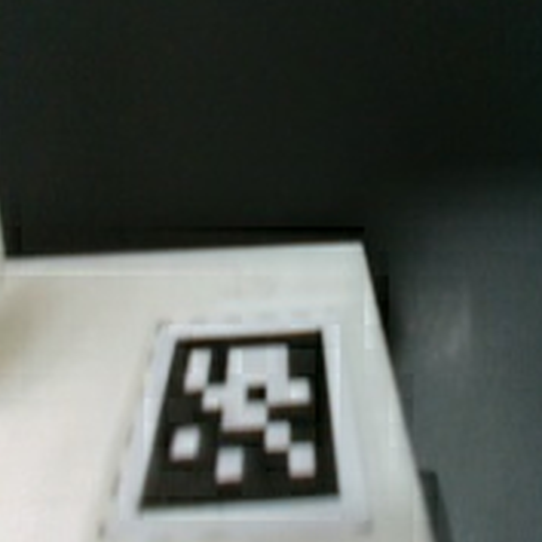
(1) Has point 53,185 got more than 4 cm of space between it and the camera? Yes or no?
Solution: Yes.
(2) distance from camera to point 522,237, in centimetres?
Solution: 8.2 cm.
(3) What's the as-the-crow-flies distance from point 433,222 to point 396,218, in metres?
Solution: 0.006 m.
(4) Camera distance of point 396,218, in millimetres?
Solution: 82 mm.
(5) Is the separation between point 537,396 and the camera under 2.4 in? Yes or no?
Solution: No.
